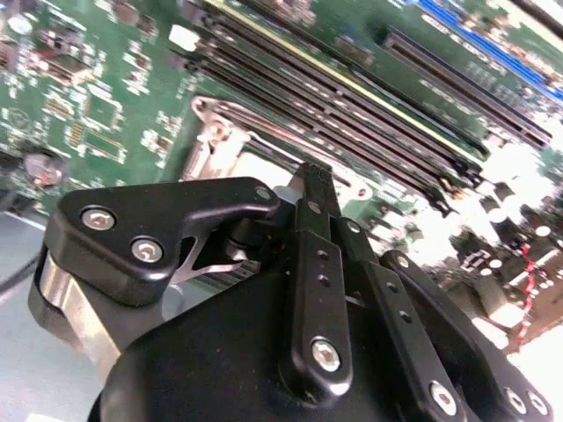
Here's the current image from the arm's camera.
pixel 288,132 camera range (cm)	17.2
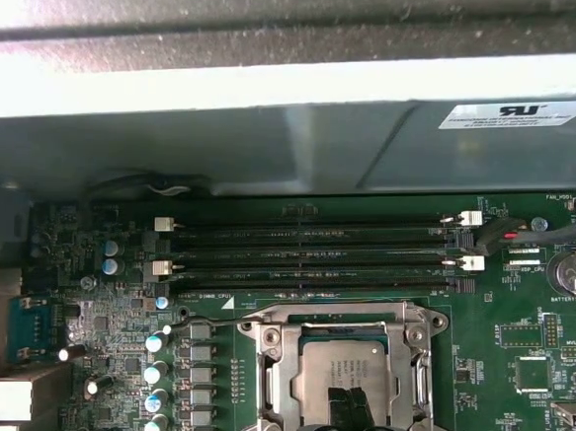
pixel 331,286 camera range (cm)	19.2
